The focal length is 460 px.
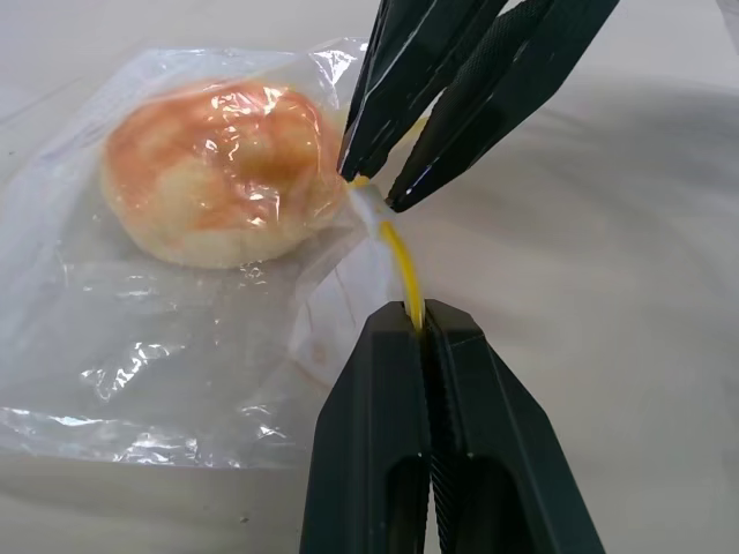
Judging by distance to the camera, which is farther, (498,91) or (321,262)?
(321,262)

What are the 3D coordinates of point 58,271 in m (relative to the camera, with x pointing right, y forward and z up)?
(-0.097, 0.137, 0.002)

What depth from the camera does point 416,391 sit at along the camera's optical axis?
0.06 metres

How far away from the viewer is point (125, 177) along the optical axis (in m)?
0.14

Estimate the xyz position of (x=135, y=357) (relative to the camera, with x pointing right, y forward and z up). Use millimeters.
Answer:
(-65, 123, -22)

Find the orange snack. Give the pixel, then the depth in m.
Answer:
(214,167), 0.139 m

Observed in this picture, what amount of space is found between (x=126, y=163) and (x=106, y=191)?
0.035 feet

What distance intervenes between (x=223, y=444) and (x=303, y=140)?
9.4cm

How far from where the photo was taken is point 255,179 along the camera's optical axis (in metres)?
0.14

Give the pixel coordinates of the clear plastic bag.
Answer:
(174, 346)

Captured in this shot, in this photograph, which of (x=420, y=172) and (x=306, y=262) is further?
(x=306, y=262)

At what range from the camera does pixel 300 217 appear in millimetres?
141

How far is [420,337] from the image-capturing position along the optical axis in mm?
80

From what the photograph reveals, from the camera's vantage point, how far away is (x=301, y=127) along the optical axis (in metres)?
0.15

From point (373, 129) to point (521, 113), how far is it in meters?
0.03

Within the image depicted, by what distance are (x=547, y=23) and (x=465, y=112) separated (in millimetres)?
20

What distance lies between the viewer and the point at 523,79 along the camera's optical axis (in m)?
0.08

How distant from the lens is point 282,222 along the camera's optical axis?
139 mm

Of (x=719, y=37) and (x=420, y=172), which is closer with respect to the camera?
(x=420, y=172)
